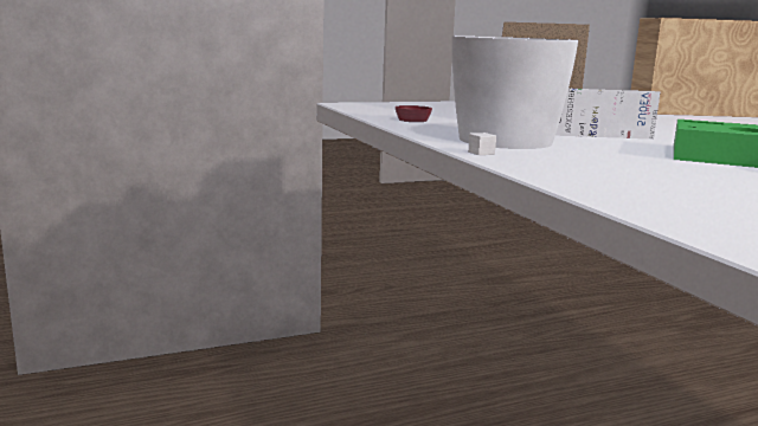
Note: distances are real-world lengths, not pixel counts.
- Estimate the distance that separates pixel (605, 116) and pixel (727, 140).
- 0.17 meters
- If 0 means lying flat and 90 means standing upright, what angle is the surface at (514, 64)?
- 84°
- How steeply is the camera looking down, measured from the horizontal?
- 15°
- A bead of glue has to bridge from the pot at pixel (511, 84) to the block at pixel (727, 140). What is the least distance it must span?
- 0.12 meters
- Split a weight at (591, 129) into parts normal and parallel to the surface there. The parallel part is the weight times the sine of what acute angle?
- 90°
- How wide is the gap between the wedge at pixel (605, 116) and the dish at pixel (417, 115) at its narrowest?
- 0.15 meters
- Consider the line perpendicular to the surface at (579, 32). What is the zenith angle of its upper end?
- 60°
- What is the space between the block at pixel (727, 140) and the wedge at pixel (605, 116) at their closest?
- 0.06 meters
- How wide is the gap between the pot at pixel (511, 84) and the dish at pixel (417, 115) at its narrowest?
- 0.10 meters
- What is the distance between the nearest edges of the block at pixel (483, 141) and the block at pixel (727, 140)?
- 0.18 meters
